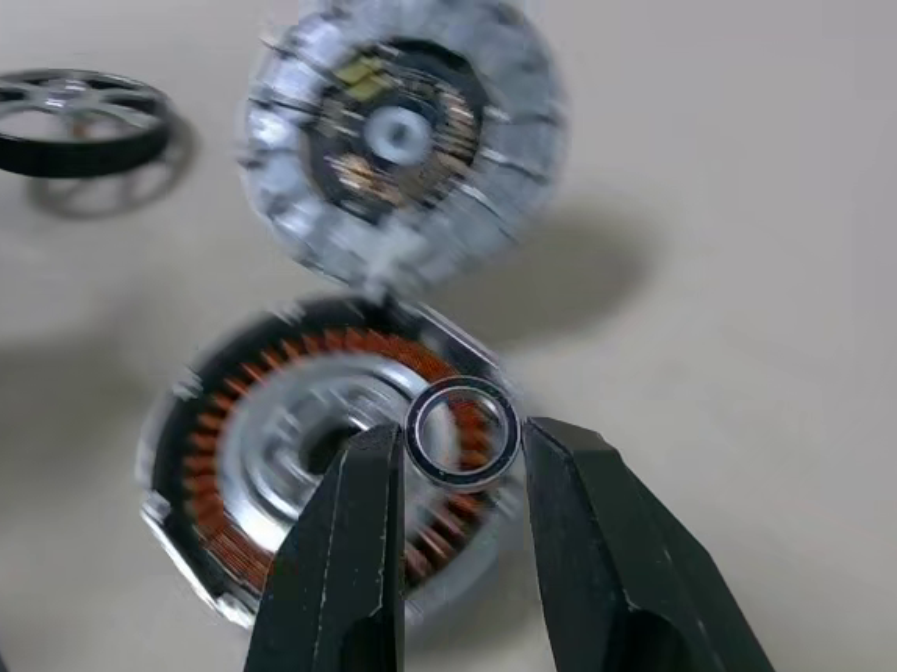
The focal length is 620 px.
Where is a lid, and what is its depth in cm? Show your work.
Position in the image: (403, 117)
Edge pixels: (246, 148), (558, 148)
Size in the image = 558 - 246 = 312 px
True size ~ 8.6 cm
Depth = focal length * true size / size in the image = 620 * 8.6 / 312 = 17.1 cm
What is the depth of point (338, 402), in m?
0.16
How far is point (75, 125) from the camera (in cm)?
25.6
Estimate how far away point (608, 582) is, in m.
0.07
